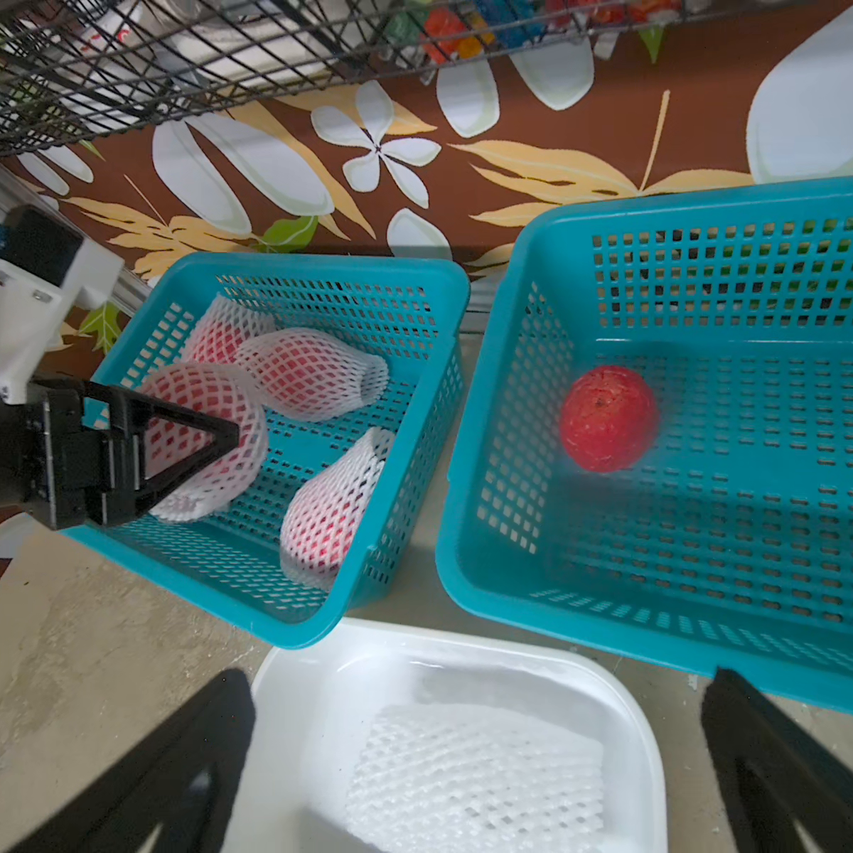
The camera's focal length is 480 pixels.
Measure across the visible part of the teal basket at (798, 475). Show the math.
True size ≈ 25.9 cm
Edge pixels: (798, 183), (798, 699)
Apparent size = 699 - 183 = 516 px
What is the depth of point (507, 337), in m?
0.309
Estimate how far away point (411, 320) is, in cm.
40.9
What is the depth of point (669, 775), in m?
0.270
